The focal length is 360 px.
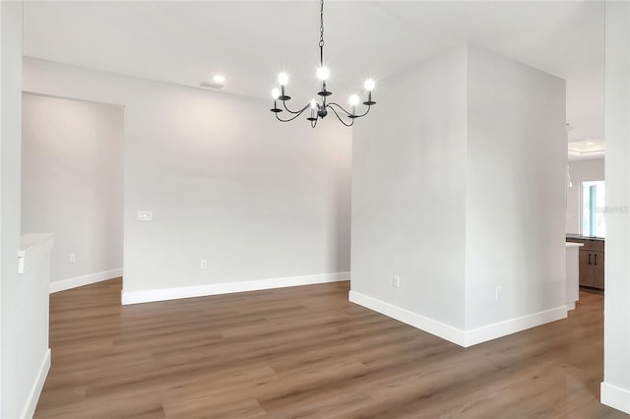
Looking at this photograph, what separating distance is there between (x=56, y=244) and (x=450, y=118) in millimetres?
5735

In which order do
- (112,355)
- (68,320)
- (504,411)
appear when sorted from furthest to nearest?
(68,320) > (112,355) > (504,411)

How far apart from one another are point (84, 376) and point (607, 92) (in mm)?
4253

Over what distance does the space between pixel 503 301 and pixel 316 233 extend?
10.4ft

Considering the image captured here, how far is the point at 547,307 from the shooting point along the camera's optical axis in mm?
4074

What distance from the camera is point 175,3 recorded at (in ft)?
9.53

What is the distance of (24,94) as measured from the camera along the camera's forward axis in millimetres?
4824

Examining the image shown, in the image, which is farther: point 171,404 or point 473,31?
point 473,31

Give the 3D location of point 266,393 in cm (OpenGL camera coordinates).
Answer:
(-34, -129, -251)

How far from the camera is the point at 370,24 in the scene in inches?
124

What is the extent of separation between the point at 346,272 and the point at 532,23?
181 inches

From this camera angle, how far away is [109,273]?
6.27 metres

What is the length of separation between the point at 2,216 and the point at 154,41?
8.56 ft

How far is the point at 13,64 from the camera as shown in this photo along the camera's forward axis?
5.96 ft

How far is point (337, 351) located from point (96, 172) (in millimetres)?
5120

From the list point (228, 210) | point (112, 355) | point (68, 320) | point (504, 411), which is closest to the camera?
point (504, 411)

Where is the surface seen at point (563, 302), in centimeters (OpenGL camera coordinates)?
(294, -110, -424)

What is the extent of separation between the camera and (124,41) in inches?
142

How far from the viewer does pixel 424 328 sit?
3783mm

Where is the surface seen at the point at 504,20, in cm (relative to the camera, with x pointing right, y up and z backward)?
(158, 158, -299)

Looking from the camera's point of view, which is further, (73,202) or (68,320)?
(73,202)

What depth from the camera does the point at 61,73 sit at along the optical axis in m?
4.27

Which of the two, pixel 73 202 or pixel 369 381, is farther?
pixel 73 202
